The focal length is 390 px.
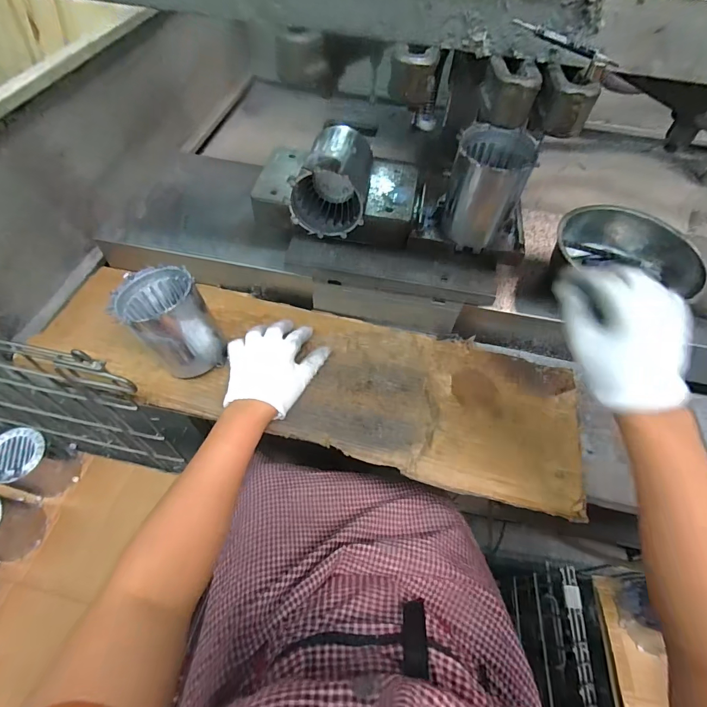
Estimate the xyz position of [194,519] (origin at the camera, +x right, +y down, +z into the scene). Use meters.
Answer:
(-0.150, 0.156, 0.369)

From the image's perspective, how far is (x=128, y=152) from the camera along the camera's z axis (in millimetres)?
678

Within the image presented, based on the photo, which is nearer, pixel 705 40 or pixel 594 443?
pixel 705 40

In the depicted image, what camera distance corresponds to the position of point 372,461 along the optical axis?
1.559ft

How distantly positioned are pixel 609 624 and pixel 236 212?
0.865 m

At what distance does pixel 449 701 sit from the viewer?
0.878ft

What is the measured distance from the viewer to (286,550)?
54.5cm

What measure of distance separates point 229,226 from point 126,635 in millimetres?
516

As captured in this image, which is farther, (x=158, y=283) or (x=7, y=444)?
(x=7, y=444)

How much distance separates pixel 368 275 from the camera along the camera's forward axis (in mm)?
525

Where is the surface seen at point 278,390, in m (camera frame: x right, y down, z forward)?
(-0.091, 0.045, 0.480)

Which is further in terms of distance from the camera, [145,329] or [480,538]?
[480,538]

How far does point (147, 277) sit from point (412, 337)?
0.359m

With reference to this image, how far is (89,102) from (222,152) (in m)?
0.408

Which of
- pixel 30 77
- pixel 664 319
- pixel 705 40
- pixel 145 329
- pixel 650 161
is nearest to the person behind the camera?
pixel 705 40

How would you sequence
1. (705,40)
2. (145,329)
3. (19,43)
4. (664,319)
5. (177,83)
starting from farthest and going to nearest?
1. (19,43)
2. (177,83)
3. (145,329)
4. (664,319)
5. (705,40)

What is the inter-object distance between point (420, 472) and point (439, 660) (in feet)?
0.588

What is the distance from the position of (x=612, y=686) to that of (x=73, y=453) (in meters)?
0.951

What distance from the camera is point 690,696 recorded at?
0.879ft

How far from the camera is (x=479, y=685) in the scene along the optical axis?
1.216ft

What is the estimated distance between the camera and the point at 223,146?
3.180 feet

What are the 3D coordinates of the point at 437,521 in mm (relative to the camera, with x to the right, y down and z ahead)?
(130, 257, 602)

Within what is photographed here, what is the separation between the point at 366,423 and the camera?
49.3 cm
